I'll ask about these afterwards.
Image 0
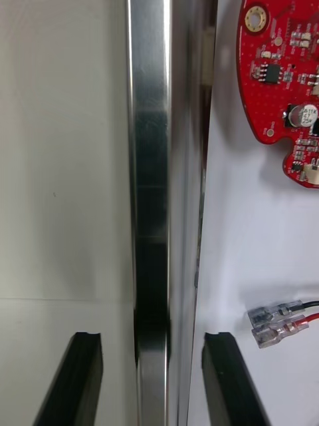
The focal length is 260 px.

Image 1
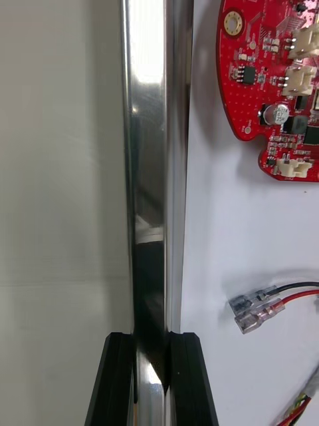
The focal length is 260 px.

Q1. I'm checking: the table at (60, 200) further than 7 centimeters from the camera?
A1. Yes.

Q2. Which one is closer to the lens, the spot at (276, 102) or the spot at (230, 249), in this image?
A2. The spot at (276, 102).

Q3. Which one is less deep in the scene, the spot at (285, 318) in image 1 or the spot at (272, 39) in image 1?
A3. The spot at (272, 39) in image 1.

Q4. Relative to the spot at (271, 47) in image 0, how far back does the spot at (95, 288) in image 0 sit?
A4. 4.2 centimeters.

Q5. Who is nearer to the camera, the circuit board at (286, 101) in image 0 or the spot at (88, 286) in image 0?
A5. The circuit board at (286, 101) in image 0.

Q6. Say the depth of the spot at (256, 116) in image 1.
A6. 10.3 centimeters.

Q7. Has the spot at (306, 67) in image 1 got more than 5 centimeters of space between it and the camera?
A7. Yes.

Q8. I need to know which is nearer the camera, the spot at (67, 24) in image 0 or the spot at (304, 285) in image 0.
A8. The spot at (67, 24) in image 0.

